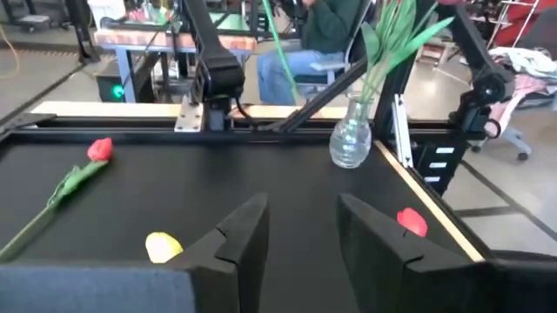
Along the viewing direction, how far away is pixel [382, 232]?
7.2 cm
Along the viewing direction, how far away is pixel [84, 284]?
3.6 cm
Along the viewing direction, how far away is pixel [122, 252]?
33.4 cm
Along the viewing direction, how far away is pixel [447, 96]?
334.2 cm
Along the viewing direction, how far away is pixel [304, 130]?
60.3 cm
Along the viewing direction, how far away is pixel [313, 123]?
63.9 cm
